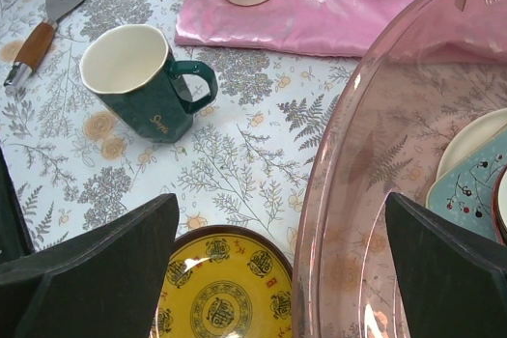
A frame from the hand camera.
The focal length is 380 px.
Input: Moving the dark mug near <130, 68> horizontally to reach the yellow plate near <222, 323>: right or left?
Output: right
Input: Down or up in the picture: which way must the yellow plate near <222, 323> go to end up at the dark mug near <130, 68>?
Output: up
